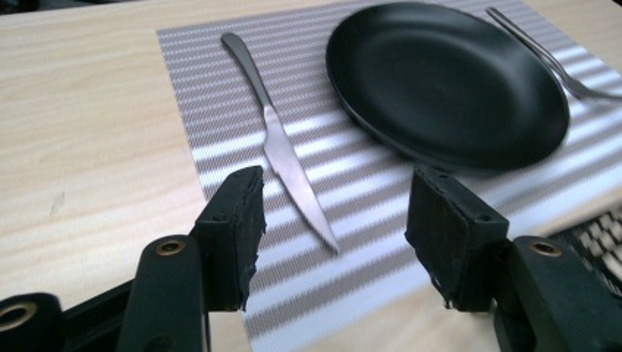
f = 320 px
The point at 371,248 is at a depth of 21.0 centimeters.
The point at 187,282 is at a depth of 6.0 centimeters.
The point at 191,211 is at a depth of 21.0 centimeters.
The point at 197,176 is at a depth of 22.4 centimeters.
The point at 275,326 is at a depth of 17.9 centimeters.
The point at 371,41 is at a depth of 30.8 centimeters.
